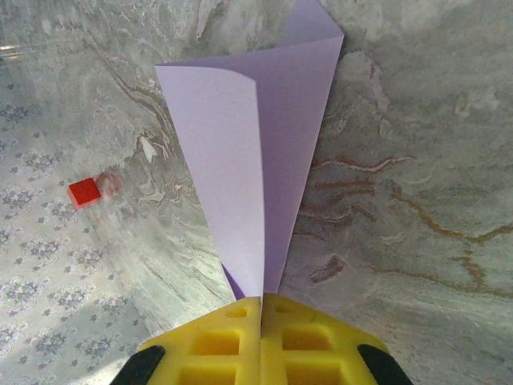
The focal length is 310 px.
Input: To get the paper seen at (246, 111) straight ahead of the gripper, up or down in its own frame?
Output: In gripper coordinates, the vertical direction toward the paper seen at (246, 111) is up.
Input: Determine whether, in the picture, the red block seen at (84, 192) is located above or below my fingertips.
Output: In the picture, the red block seen at (84, 192) is above the fingertips.
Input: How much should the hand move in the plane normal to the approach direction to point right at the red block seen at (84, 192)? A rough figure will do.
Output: Aligning the claw with the red block seen at (84, 192) in the end effector's frame takes 23 cm left and 10 cm down.
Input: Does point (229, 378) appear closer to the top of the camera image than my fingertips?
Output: No.
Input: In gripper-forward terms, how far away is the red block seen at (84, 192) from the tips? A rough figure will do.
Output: It's 31 cm.
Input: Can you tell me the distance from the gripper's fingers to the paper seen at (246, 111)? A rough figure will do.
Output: About 6 cm straight-line.
